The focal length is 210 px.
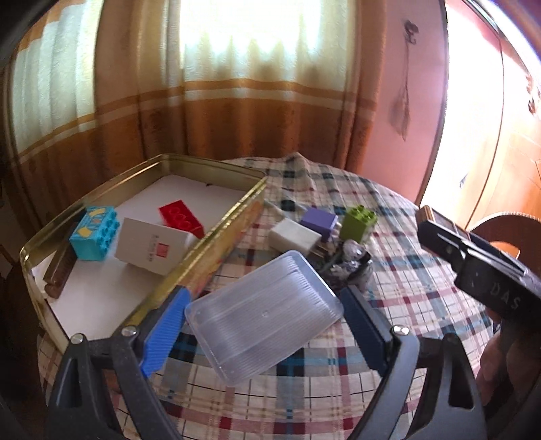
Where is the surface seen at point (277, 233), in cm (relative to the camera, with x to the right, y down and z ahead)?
(1.4, 0.1, 21.7)

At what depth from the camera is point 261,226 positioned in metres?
0.260

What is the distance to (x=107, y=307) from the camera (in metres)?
0.138

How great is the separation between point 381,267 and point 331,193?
162 mm

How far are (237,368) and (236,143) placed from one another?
0.647m

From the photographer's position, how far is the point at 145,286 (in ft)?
0.536

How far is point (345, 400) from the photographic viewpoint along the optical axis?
4.08 inches

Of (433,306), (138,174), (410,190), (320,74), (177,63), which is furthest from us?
(410,190)

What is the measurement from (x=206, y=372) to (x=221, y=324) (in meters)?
0.061

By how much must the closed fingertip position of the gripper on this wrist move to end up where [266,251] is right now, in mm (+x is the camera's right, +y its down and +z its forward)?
(3, -13, 95)

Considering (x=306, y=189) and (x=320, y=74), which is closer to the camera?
(x=306, y=189)

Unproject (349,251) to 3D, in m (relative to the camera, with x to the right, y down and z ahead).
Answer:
(0.081, 0.019, 0.186)

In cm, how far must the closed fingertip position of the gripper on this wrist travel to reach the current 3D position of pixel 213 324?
4.3

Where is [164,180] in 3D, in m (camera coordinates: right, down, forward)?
(-0.170, -0.086, 0.314)

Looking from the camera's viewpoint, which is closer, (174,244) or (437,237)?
(437,237)

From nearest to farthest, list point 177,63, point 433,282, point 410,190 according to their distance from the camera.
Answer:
point 433,282 < point 177,63 < point 410,190

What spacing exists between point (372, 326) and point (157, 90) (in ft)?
2.553

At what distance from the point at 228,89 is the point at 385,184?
789 millimetres

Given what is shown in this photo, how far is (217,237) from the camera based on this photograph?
0.565 feet

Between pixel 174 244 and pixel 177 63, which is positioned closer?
pixel 174 244

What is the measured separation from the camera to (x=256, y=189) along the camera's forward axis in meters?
0.235

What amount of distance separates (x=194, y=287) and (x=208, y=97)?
23.96 inches

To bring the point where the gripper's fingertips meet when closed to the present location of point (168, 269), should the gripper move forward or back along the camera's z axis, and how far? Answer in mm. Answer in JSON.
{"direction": "forward", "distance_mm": 21}

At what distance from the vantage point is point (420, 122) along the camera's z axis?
639 millimetres

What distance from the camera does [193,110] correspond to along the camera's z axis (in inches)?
21.19

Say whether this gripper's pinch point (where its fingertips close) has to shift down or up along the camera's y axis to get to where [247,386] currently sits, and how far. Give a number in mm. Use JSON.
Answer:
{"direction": "down", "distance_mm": 74}

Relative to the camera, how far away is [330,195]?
32.5cm
